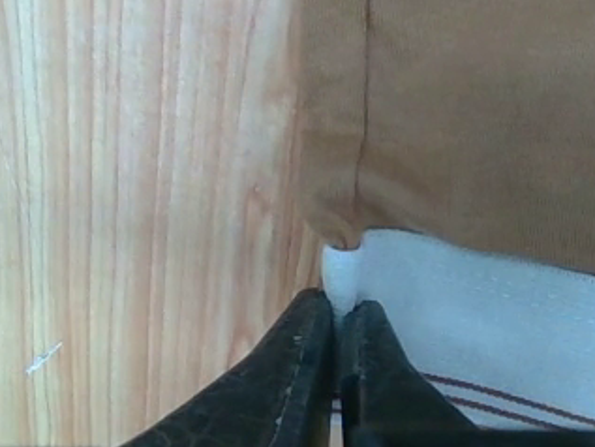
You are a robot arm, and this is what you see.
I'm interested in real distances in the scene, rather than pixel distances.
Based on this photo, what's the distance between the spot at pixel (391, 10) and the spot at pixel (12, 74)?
roughly 67 millimeters

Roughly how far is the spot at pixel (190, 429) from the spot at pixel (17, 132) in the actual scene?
roughly 82 millimeters

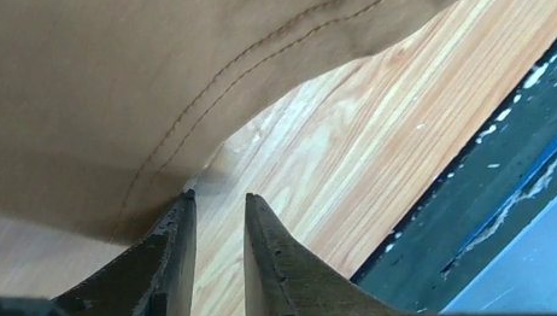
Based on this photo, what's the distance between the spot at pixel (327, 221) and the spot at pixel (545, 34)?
roughly 101 millimeters

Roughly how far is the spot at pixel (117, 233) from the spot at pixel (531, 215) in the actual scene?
roughly 255 millimeters

